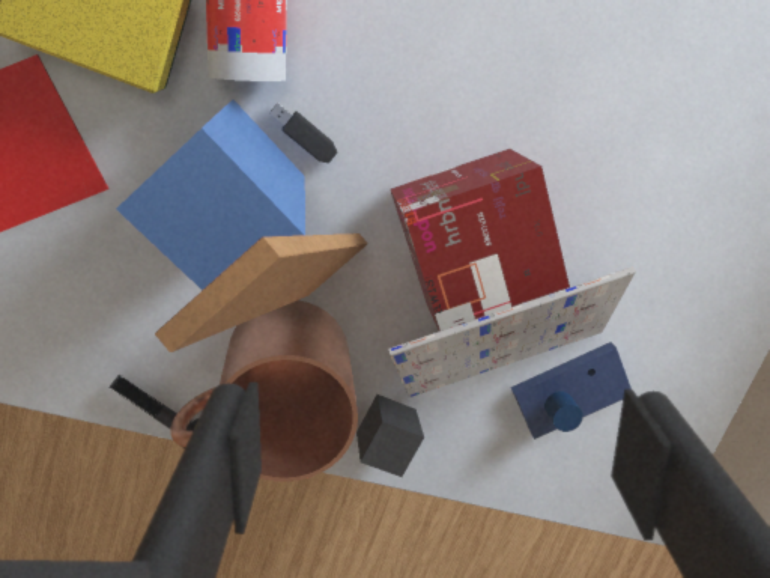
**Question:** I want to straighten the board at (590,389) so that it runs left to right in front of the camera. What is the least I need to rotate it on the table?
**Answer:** 24°

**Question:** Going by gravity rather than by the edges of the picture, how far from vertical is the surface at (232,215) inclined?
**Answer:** 90°

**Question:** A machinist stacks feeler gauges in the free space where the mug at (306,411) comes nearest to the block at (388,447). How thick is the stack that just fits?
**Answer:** 2.9cm

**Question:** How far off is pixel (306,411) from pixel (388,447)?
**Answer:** 6.5cm

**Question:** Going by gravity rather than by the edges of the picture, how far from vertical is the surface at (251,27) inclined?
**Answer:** 79°

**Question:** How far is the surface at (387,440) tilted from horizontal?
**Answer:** 0°

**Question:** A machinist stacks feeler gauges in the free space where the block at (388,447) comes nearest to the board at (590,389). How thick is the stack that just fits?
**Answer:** 7.3cm

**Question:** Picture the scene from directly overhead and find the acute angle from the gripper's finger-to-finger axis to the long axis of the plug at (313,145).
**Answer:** 40°

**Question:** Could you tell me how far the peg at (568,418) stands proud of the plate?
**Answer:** 2.1cm

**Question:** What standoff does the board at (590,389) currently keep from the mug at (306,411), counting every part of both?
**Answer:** 12.6cm

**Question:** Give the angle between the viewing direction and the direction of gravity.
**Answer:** 21°

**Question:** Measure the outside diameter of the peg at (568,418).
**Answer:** 2.2cm

